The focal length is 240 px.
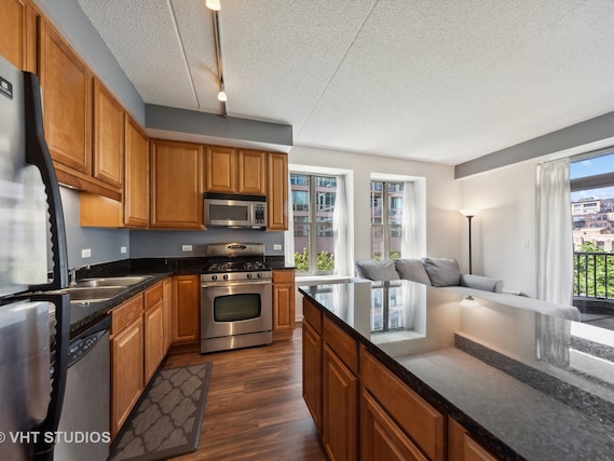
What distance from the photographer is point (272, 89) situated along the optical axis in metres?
2.32

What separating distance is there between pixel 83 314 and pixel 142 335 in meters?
0.92

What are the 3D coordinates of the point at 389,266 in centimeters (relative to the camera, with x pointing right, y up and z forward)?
(128, -56, 382)

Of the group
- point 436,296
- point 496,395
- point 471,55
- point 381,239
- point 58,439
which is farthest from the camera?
point 381,239

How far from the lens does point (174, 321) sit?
2.62m

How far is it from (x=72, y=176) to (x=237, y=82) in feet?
4.98

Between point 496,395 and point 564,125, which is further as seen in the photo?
point 564,125

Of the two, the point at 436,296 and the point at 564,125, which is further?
the point at 564,125

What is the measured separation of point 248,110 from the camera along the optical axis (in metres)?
2.71

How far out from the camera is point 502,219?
13.5 ft

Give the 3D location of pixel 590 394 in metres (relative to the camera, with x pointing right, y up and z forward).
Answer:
(0.64, -0.37, 0.56)

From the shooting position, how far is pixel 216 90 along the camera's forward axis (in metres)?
2.33

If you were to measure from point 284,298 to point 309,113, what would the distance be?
2.24 metres

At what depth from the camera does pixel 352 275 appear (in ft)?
13.5

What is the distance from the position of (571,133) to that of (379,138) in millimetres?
2306

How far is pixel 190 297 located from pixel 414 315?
2412mm

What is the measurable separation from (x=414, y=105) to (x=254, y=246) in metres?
2.61

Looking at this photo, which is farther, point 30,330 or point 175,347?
point 175,347

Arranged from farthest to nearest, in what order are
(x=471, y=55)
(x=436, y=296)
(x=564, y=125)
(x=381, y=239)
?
(x=381, y=239) > (x=564, y=125) > (x=471, y=55) > (x=436, y=296)

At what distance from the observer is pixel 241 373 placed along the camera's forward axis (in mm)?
2307

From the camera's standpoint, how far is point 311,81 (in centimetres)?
222

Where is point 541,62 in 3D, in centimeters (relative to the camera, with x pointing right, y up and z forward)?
(189, 136, 200)

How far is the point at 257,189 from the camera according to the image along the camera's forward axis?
3158mm
